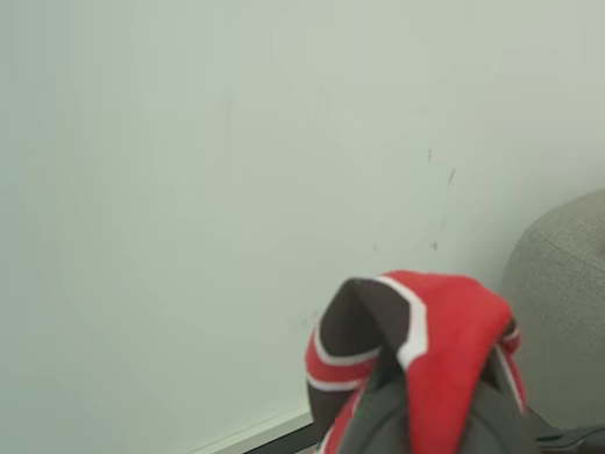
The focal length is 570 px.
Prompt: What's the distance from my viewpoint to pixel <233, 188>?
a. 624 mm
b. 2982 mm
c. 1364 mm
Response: a. 624 mm

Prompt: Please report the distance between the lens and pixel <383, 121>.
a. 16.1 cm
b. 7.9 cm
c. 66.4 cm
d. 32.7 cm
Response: c. 66.4 cm

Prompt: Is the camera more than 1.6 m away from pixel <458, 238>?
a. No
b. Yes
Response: a. No

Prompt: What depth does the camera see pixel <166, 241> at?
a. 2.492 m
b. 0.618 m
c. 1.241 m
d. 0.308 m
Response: b. 0.618 m

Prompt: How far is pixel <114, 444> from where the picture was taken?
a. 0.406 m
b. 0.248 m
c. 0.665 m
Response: c. 0.665 m

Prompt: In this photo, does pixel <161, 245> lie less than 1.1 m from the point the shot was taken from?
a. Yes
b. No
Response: a. Yes

